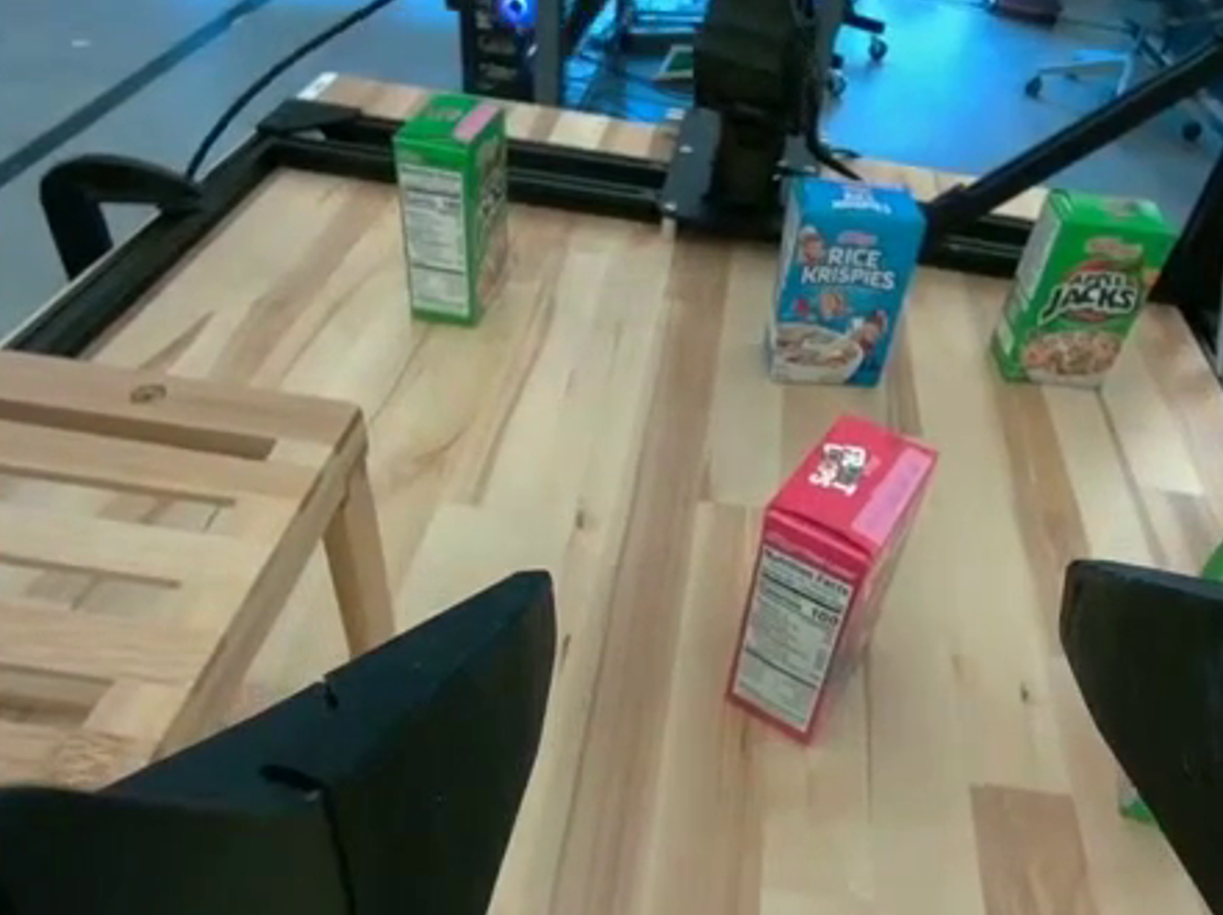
### Is the red box more than 7 cm wide, edge to edge?
A: Yes
B: No
B

### What is the maximum extent of the red box?
A: 6.5 cm
B: 3.1 cm
C: 13.4 cm
D: 1.5 cm
C

